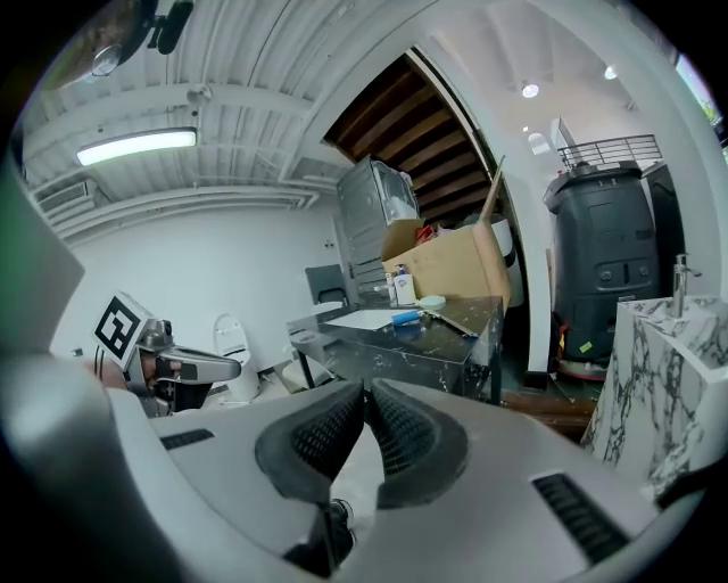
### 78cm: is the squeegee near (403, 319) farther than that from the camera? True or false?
False.

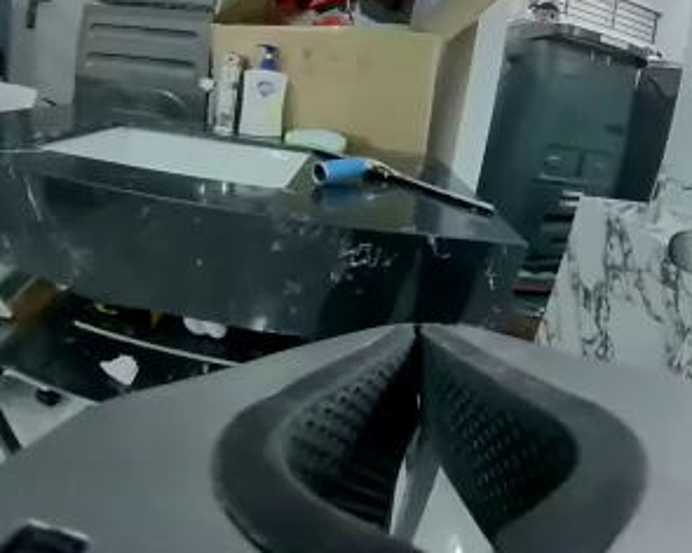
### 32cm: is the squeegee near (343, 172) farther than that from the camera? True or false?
True.

